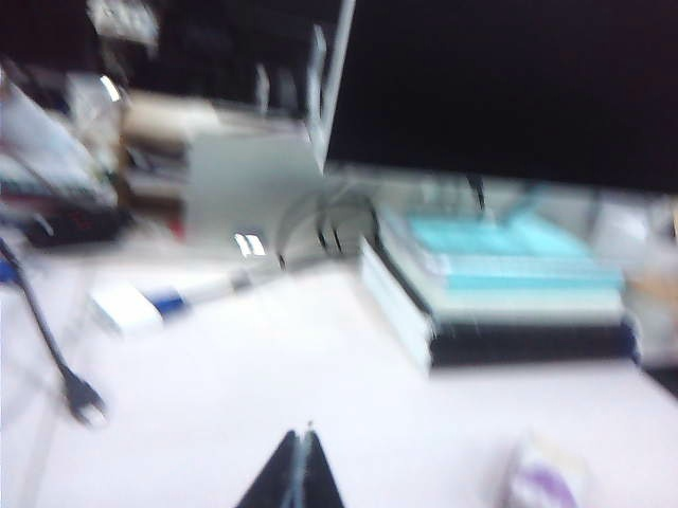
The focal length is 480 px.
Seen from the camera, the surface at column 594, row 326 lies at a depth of 22.1 inches.
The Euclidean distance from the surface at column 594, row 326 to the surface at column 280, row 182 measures 16.5 inches.
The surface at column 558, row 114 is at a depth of 20.7 inches.
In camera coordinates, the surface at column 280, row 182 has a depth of 24.4 inches.
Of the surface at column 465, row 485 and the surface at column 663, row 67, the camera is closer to the surface at column 465, row 485.
